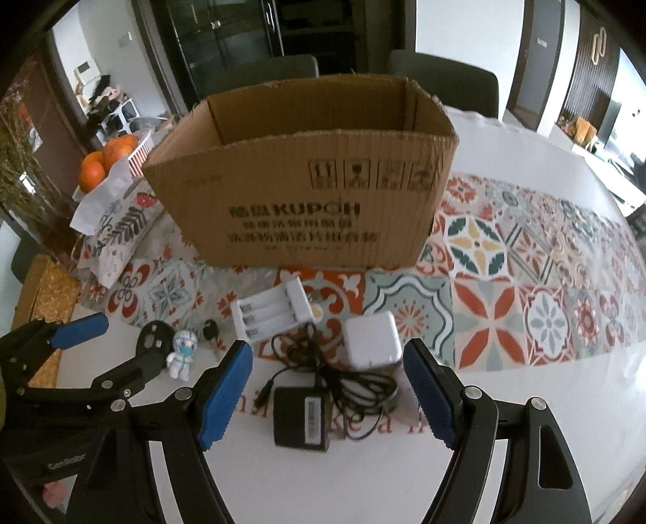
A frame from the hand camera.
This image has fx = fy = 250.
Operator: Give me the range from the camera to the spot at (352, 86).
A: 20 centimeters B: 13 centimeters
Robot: A
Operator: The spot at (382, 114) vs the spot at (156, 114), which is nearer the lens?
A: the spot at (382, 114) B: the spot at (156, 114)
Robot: A
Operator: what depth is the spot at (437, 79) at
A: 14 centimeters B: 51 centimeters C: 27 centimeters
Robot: B
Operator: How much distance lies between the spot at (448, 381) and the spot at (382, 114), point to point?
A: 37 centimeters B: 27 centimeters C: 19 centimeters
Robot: B
